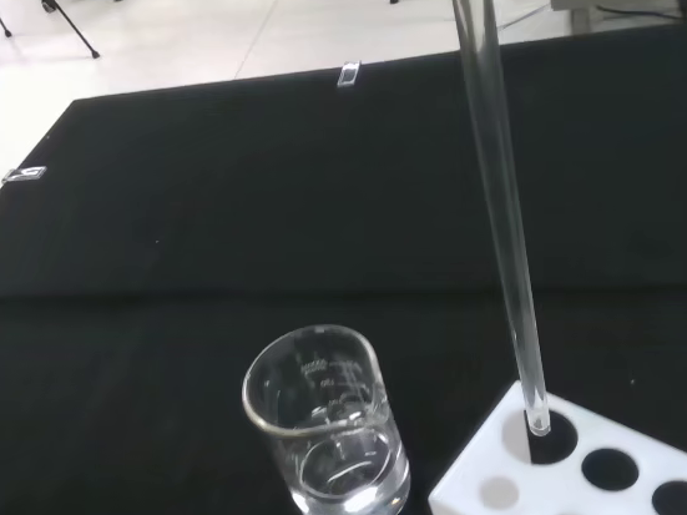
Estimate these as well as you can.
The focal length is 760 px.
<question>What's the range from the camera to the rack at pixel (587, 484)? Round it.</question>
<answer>12 in</answer>
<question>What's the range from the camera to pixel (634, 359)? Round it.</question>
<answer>18 in</answer>
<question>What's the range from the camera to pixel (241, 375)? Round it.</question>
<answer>20 in</answer>
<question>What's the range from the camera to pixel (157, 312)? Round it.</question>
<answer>23 in</answer>
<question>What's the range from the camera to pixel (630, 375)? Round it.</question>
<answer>17 in</answer>
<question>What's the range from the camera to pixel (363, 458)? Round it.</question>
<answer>15 in</answer>
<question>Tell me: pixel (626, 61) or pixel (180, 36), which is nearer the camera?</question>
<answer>pixel (626, 61)</answer>
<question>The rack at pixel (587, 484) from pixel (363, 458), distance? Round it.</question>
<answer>5 in</answer>
